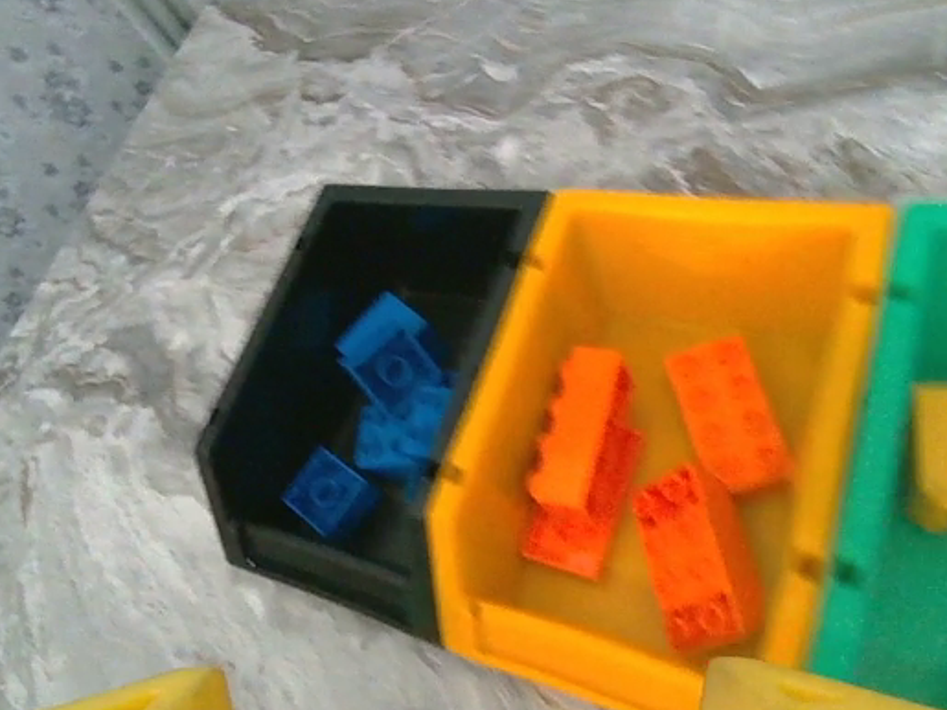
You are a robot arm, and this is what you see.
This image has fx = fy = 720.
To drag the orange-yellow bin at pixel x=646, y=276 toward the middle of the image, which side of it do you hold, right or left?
left

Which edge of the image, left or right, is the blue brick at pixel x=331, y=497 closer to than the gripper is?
left

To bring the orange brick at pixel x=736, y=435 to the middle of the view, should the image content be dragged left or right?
left

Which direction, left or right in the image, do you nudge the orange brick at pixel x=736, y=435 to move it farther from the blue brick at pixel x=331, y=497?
right

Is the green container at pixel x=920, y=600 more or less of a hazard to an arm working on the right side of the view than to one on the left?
more

